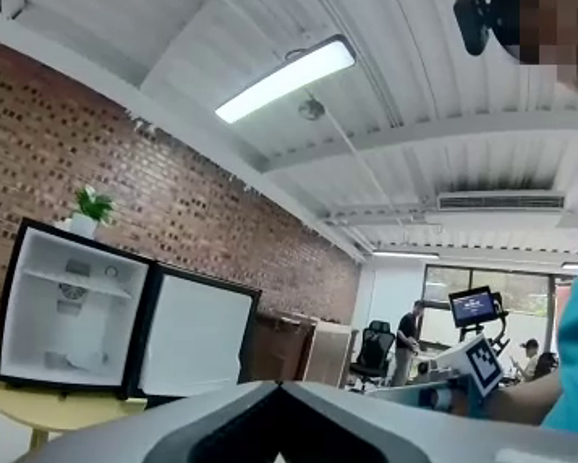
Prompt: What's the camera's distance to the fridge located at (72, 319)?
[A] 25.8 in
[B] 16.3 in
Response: [A]

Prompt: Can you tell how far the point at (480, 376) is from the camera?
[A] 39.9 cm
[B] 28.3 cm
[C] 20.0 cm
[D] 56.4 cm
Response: [C]

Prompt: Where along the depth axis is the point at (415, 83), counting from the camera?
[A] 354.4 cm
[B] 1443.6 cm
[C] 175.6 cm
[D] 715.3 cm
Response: [C]

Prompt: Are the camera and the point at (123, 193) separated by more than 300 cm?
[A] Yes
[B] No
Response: [B]

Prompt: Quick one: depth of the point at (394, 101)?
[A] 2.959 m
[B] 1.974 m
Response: [B]

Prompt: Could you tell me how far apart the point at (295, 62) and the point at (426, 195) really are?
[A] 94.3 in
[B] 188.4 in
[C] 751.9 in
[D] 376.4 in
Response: [A]

